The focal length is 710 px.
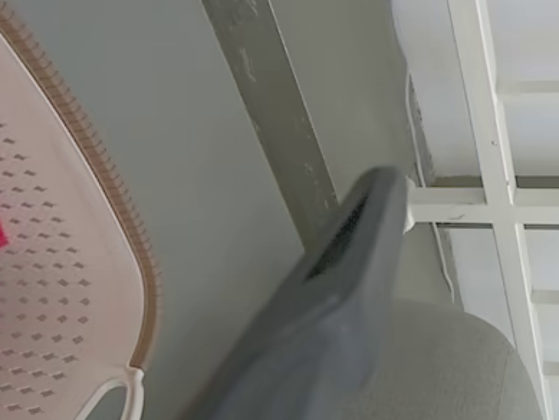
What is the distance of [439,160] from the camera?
3.887 feet

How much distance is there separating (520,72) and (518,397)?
58.2 centimetres

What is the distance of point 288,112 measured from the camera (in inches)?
32.56

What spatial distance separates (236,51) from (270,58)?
3.8 cm

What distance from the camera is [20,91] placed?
1.458ft

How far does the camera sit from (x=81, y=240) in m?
0.52

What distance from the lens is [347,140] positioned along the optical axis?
2.965 ft

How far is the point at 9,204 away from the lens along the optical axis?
1.693ft

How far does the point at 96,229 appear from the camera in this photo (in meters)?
0.51

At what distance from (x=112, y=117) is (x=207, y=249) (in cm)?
18.6

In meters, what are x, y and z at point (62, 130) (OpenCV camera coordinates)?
(-0.119, -0.047, 0.457)

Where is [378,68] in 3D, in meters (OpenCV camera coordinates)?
(0.132, -0.197, 0.981)

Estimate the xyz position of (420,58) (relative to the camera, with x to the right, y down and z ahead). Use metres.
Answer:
(0.210, -0.237, 1.082)

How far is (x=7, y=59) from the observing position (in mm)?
429

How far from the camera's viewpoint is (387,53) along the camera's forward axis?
3.309ft
